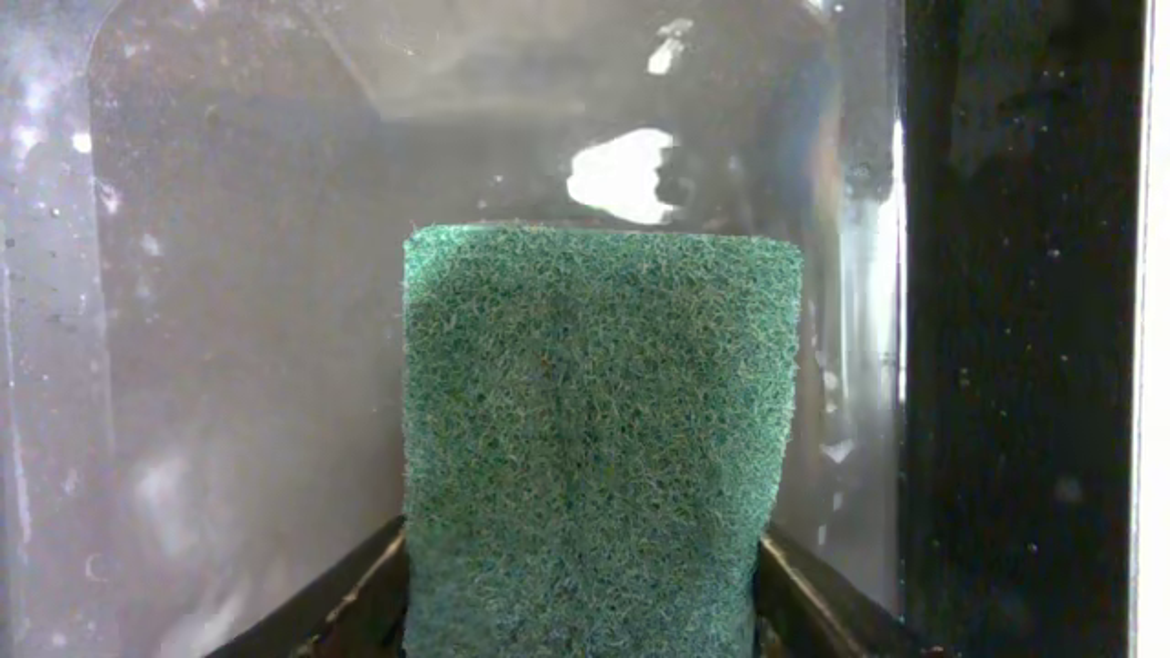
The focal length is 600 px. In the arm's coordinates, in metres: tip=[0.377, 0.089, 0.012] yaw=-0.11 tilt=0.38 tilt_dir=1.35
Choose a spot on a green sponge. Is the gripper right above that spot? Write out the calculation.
Green sponge: pixel (604, 340)
Going straight down, the gripper lands at: (578, 544)
Offset right in the picture: about 0.002 m
Offset up in the picture: about 0.033 m
Picture right, in the arm's axes = (cos(yaw), sin(yaw)) = (cos(-0.11), sin(-0.11)) = (0.994, -0.110)
Picture up, in the arm's axes = (-sin(yaw), cos(yaw)) = (0.110, 0.994)
Move = offset right * picture right + offset up * picture up = 0.002 * (0.994, -0.110) + 0.033 * (0.110, 0.994) = (0.006, 0.033) m
New position = tip + move = (0.377, 0.089) + (0.006, 0.033) = (0.383, 0.122) m
Length of the move = sqrt(0.006^2 + 0.033^2) = 0.034 m
Lined up (within 0.02 m)? 0.034 >= 0.02, so no
